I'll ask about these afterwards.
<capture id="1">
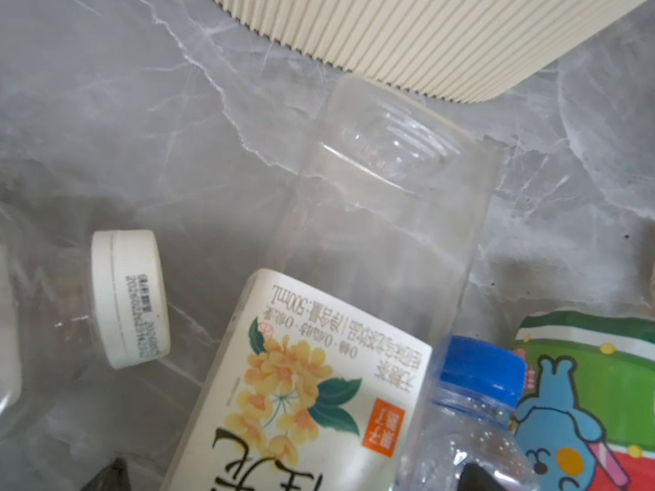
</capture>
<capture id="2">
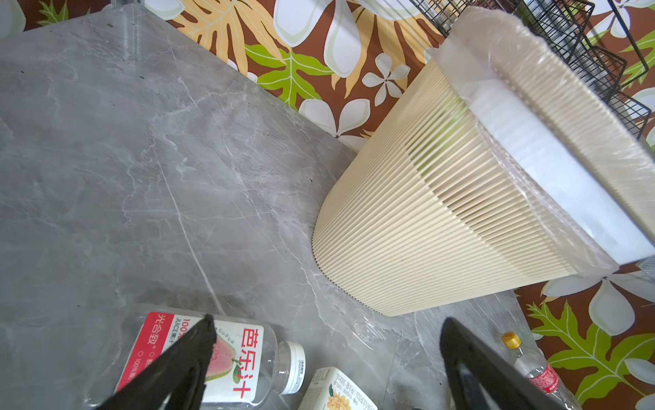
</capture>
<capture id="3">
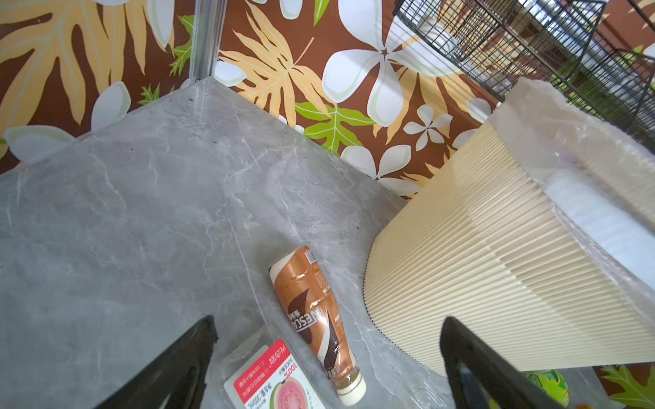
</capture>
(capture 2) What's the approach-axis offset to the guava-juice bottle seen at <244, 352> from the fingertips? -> 56 millimetres
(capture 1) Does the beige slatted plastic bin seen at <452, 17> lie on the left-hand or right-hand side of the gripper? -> right
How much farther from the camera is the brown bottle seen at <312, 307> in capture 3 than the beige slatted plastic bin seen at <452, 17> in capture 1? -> 106 millimetres
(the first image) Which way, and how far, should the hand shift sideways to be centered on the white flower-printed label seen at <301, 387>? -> right: 3 millimetres
